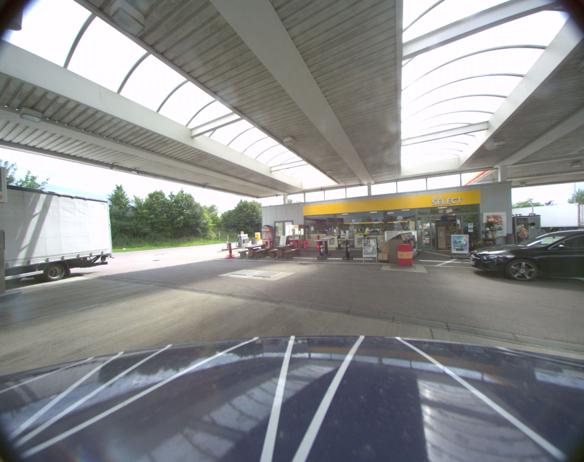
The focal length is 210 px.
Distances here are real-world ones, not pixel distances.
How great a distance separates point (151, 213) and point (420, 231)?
106 ft

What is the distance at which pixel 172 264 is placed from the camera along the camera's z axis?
13.6 metres

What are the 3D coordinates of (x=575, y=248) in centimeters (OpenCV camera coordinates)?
(875, 47, 636)

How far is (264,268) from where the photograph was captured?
34.3 feet

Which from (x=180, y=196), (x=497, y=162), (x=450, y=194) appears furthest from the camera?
(x=180, y=196)

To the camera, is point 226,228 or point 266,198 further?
point 226,228

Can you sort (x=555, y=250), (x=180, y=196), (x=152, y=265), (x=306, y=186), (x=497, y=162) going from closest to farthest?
(x=555, y=250) < (x=497, y=162) < (x=152, y=265) < (x=306, y=186) < (x=180, y=196)

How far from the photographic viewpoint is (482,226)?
1204 centimetres

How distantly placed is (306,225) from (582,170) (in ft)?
60.2

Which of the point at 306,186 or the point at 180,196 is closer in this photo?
the point at 306,186

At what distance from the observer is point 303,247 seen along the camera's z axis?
17.1 m

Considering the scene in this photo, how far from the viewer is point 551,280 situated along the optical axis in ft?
18.9

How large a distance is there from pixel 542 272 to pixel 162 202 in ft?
117

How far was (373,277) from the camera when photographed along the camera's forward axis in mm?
7371

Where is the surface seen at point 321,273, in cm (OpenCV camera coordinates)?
(117, 167, 860)

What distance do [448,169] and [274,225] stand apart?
13.1 m

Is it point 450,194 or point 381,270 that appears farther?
point 450,194

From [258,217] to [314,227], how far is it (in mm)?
25361

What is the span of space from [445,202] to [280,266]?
1095 cm

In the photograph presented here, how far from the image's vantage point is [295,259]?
13144 mm

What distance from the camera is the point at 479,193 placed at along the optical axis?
473 inches

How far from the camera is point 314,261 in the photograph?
12.0m

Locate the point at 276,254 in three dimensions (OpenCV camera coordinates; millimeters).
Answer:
(-1145, 1427, 13791)
